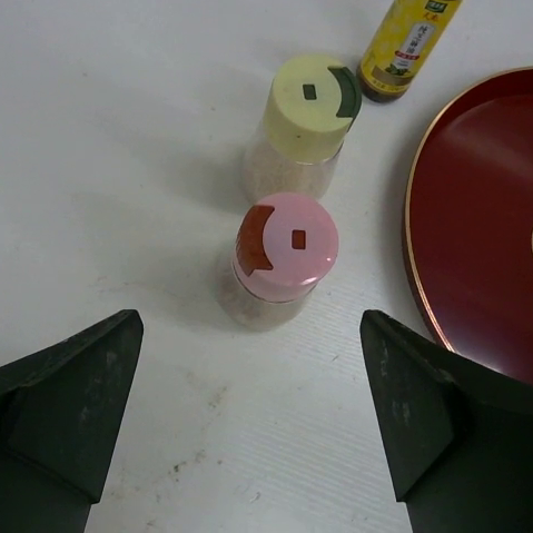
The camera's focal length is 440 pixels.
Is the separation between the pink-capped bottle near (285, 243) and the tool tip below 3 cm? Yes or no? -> No.
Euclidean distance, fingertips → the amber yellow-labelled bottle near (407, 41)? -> 24.4 cm.
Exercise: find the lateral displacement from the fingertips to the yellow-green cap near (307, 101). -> Right 2.7 cm.
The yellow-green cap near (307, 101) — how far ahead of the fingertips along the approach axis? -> 12.4 cm.
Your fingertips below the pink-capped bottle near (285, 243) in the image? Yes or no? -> Yes.
